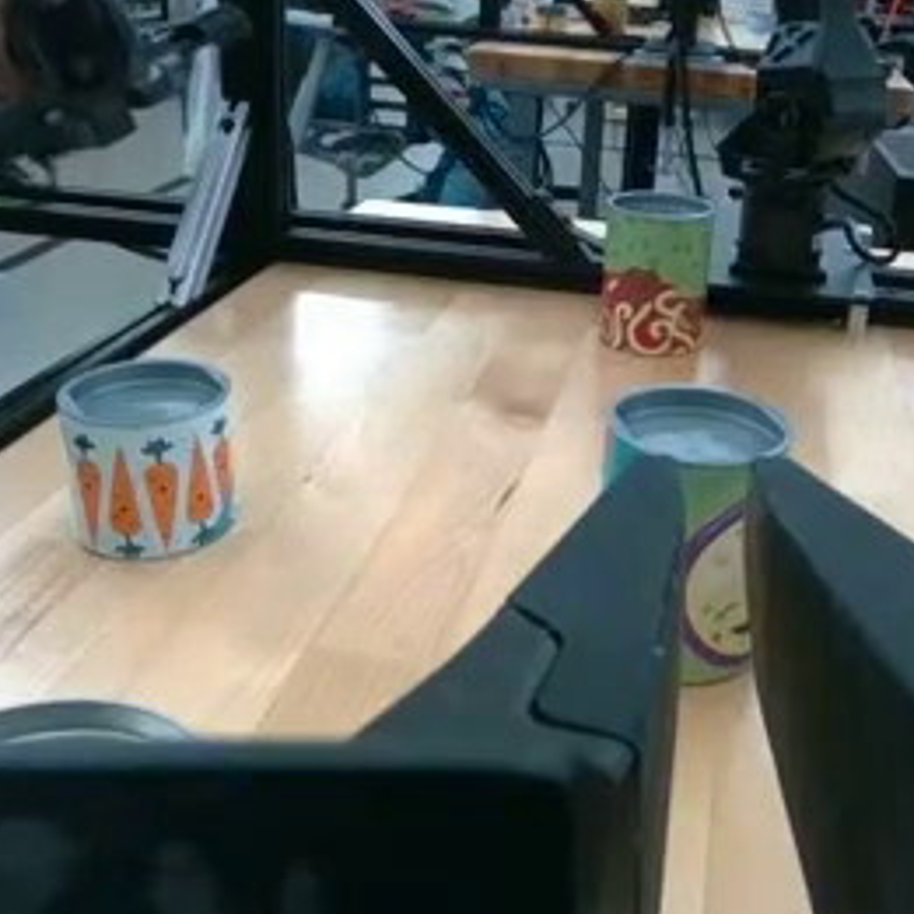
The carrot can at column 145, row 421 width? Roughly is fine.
About 0.06 m, judging by the image.
